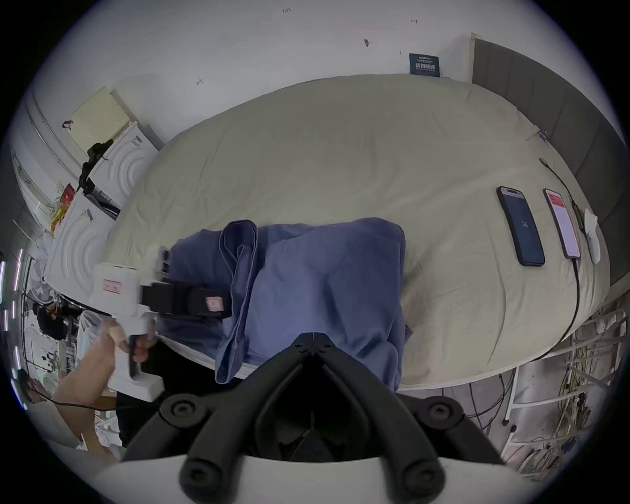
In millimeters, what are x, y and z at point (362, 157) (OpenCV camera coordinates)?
(89, -178, 313)

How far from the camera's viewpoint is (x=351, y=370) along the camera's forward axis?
6.6cm

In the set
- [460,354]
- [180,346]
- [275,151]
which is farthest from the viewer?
[275,151]

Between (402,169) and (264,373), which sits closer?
(264,373)

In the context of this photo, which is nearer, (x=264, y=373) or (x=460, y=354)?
(x=264, y=373)

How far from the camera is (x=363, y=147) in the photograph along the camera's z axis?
0.325m

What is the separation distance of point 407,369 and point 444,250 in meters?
0.155

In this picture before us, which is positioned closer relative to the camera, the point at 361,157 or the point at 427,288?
the point at 427,288

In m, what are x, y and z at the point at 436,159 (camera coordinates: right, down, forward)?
(0.225, -0.171, 0.270)

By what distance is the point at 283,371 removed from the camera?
0.066 m

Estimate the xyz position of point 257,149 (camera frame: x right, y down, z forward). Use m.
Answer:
(-0.149, -0.264, 0.418)

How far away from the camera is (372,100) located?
418mm

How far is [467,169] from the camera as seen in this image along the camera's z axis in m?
0.247

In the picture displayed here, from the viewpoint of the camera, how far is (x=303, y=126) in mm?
417

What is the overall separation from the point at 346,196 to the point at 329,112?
338 mm

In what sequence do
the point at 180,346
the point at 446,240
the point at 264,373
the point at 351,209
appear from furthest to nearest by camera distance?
the point at 180,346
the point at 351,209
the point at 446,240
the point at 264,373

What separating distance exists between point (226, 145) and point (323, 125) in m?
0.320

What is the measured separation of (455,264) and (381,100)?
1.681ft

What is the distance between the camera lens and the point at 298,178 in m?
0.328

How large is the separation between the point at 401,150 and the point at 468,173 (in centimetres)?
13.6

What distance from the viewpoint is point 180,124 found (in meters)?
0.927

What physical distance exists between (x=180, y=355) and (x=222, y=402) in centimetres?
42.2

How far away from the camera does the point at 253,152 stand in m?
0.417
